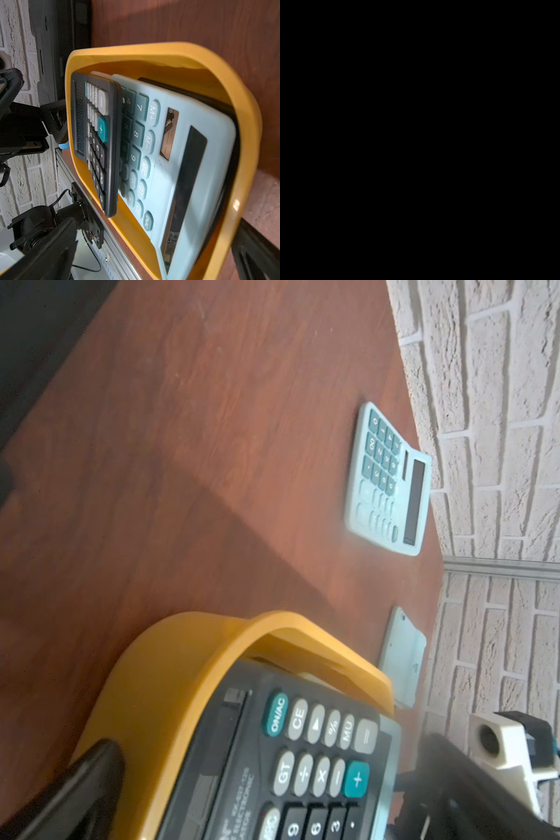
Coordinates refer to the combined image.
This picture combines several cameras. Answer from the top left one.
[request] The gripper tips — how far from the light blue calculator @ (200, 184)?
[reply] 41mm
